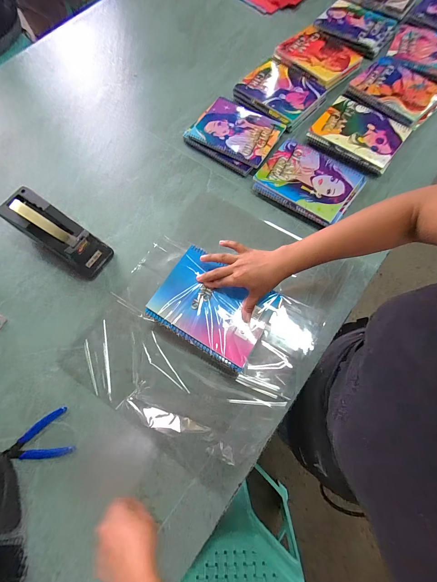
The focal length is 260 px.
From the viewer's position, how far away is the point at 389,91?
69.3 centimetres

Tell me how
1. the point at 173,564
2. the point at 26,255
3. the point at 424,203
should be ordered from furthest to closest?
the point at 26,255 > the point at 173,564 > the point at 424,203

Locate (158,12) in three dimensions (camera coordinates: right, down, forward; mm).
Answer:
(-227, -1061, 978)

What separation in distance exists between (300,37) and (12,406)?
1.194 metres

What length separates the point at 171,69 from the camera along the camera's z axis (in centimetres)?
78.3

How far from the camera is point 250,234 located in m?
0.583

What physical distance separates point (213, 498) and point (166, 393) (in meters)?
0.177

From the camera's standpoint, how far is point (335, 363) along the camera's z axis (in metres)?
0.439

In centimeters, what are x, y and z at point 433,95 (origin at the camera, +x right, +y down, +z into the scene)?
(58.6, -53.4, 70.1)

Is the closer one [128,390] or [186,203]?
[128,390]

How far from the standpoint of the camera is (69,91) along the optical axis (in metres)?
0.768

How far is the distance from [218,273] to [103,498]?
411mm

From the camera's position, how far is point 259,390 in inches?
18.39

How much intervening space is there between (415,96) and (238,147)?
0.523m

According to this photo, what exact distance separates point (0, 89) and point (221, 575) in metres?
1.406

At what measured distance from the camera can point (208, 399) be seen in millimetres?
455

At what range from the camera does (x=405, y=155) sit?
2.094 ft

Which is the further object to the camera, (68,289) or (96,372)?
(68,289)

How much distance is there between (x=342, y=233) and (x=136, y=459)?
0.493 metres

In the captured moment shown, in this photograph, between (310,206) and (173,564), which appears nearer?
(173,564)

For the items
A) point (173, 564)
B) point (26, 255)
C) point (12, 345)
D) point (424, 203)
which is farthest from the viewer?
point (26, 255)

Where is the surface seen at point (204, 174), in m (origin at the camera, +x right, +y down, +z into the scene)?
(-0.035, -0.286, 0.628)

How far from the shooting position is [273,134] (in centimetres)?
63.3
